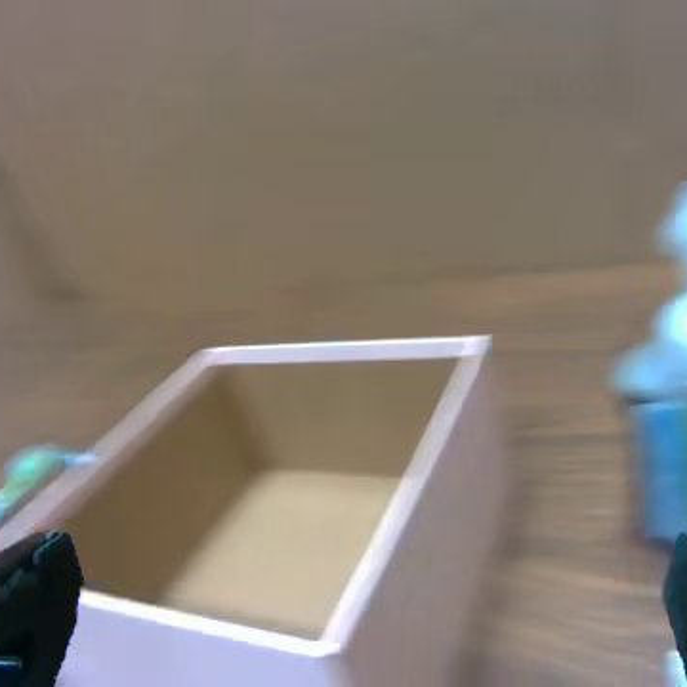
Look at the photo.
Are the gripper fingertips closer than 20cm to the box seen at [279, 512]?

no

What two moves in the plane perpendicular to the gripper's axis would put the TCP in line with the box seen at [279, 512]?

left by 5.7cm / down by 19.8cm

